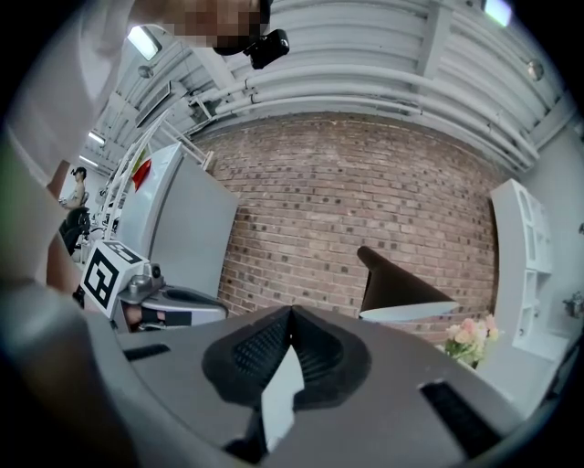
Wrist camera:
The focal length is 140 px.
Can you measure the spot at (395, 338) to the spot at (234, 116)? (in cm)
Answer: Estimated: 223.5cm.
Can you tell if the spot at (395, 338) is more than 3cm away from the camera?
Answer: Yep
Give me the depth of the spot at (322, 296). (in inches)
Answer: Looks like 29.7in.
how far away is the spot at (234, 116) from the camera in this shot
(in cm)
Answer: 139.6cm or so.
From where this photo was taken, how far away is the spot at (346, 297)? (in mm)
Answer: Estimated at 724mm.
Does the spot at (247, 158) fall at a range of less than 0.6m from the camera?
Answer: Nope
